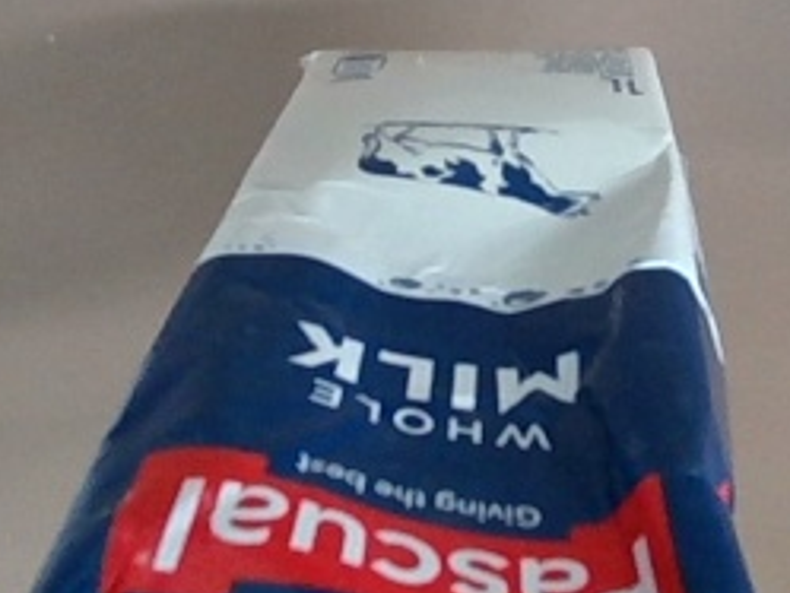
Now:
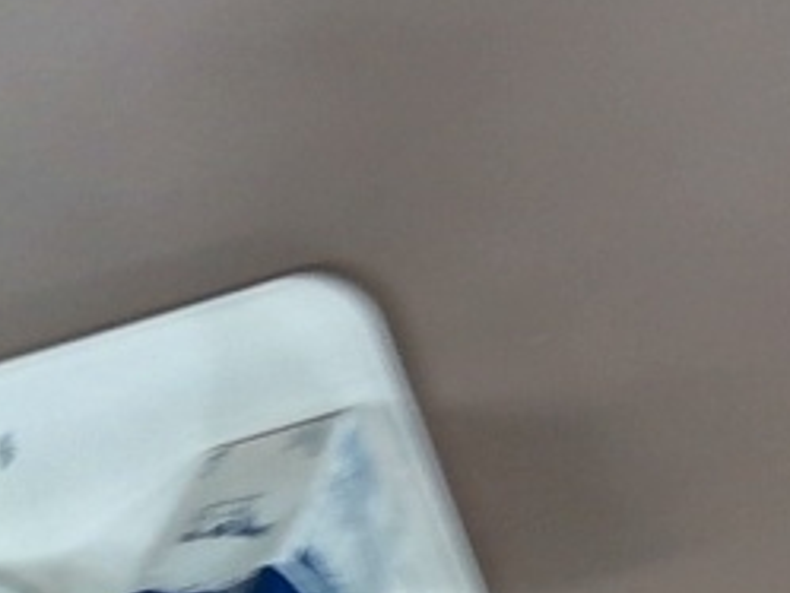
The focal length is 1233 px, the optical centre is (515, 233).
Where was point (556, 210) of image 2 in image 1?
out of view
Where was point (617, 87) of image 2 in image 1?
out of view
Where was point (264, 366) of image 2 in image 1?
out of view
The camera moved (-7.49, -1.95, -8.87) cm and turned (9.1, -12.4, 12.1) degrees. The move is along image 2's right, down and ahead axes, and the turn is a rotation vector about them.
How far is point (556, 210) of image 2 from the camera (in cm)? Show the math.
In image 1: out of view, so can't triangulate
Depth by eye ≈ 51.9 cm
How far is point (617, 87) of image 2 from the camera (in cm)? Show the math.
In image 1: out of view, so can't triangulate
Depth by eye ≈ 50.1 cm
